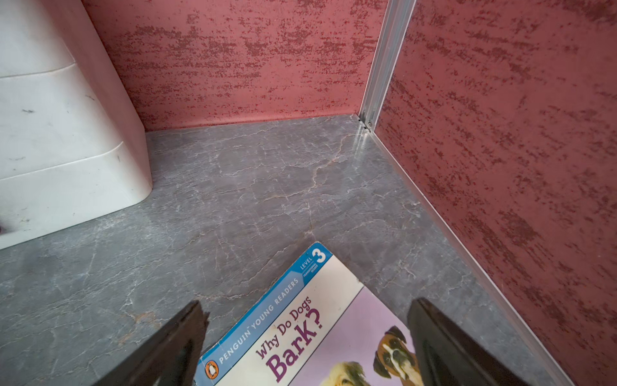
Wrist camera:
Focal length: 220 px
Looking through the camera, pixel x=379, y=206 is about 12.2 inches away.
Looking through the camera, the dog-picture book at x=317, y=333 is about 7.6 inches away.
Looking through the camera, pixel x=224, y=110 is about 16.8 inches away.
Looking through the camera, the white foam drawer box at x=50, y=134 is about 7.7 inches away.
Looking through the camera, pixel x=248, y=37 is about 14.0 inches away.
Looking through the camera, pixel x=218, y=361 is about 7.1 inches away.
